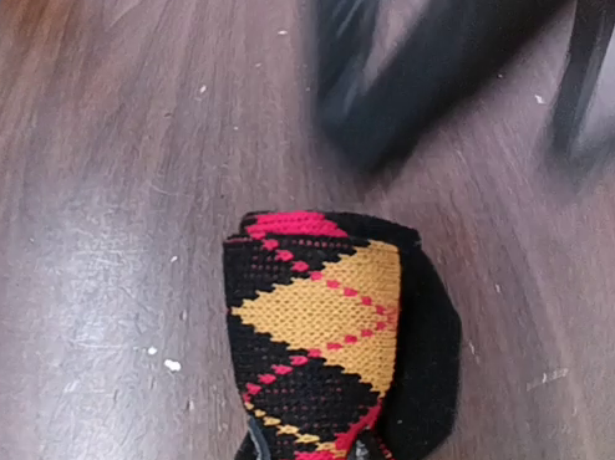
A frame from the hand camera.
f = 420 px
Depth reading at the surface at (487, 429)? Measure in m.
0.110
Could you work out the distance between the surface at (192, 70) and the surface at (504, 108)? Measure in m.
0.136
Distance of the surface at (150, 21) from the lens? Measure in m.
0.169
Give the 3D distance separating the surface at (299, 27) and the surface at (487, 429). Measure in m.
0.175
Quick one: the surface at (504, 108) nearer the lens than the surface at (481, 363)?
Nope
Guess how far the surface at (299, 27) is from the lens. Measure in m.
0.176
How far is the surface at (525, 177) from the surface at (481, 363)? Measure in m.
0.079
